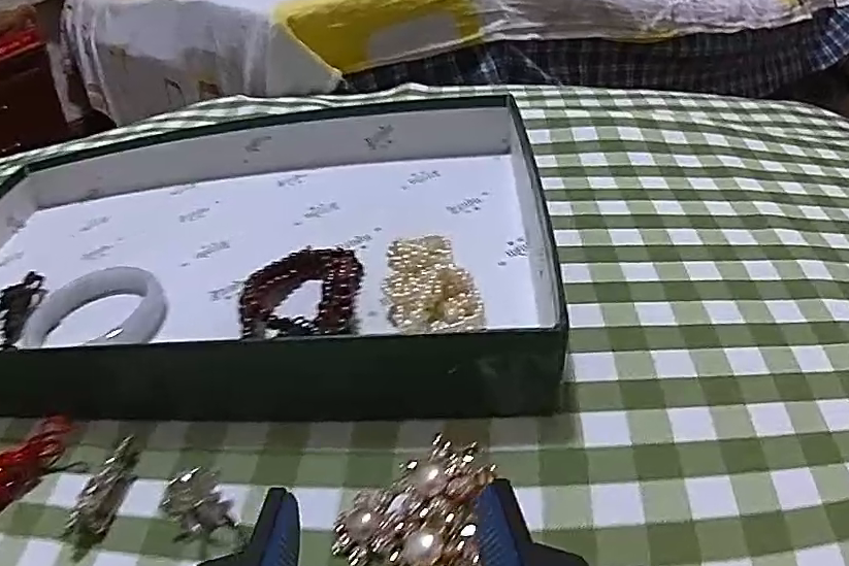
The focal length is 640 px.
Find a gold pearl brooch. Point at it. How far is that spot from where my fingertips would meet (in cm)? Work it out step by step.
Where the fingertips would meet: at (390, 524), depth: about 12.9 cm
Gold pearl brooch: at (429, 289), depth: about 22.8 cm
Forward = object depth - fingertip depth = 22.8 - 12.9 = 9.9 cm
Right of the fingertips: about 1.5 cm
Down from the fingertips: about -5.9 cm
Distance = sqrt(forward^2 + right^2 + down^2) = sqrt(9.9^2 + 1.5^2 + (-5.9)^2) = 11.6 cm
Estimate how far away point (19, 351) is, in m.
0.200
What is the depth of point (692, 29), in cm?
78.5
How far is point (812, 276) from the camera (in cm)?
23.4
